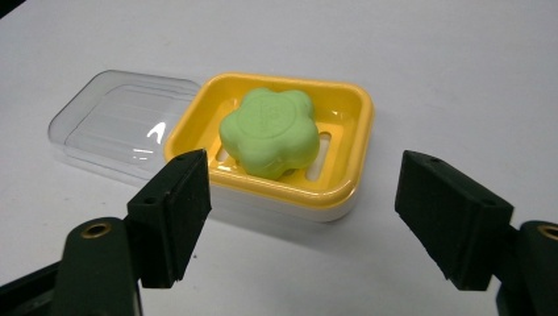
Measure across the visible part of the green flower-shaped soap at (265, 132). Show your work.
Actual span ≈ 5.8 cm
Endpoints: (223, 142), (313, 123)
Apparent span = √((313 - 223)² + (142 - 123)²) = 92 px
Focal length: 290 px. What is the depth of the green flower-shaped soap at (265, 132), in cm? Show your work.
Depth = focal length · actual span / apparent span = 290 · 5.8 / 92 = 18.3 cm
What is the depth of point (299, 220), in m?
0.186
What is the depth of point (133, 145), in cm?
25.2
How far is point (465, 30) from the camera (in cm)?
26.0
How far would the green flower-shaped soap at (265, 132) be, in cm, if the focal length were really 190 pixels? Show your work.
Depth = focal length · actual span / apparent span = 190 · 5.8 / 92 = 12.0 cm
